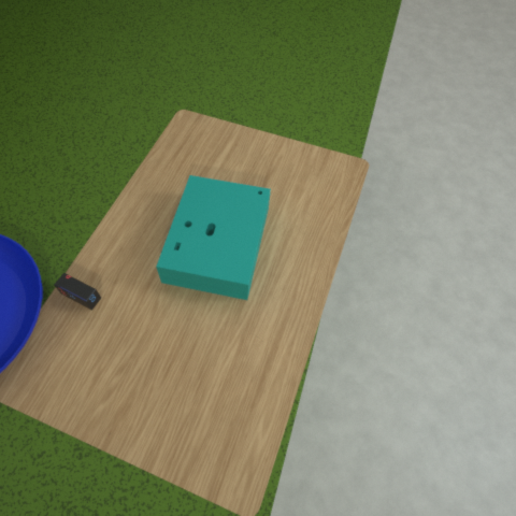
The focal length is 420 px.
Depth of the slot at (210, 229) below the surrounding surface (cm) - 1.8 centimetres
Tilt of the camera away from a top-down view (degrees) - 31 deg
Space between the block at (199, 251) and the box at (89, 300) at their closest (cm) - 8.4 centimetres
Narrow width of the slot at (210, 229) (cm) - 1.1 centimetres
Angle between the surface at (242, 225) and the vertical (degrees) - 90 deg
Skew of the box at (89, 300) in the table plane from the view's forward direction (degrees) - 68 deg
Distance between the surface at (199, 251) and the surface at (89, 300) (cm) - 15.9 centimetres
